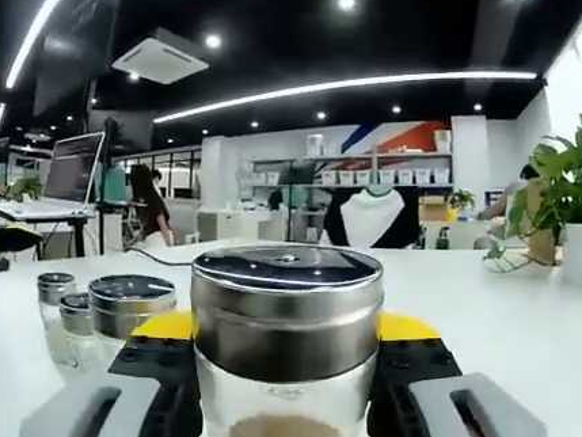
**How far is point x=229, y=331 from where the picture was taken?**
0.07 m

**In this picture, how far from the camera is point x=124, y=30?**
2.45 m

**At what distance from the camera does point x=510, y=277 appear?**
0.52 m

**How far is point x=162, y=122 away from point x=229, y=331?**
6.05 m

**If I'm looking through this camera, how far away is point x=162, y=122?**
5.17 m

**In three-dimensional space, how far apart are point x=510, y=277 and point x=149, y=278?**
0.71 m

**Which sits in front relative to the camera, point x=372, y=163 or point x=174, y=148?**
Point x=372, y=163

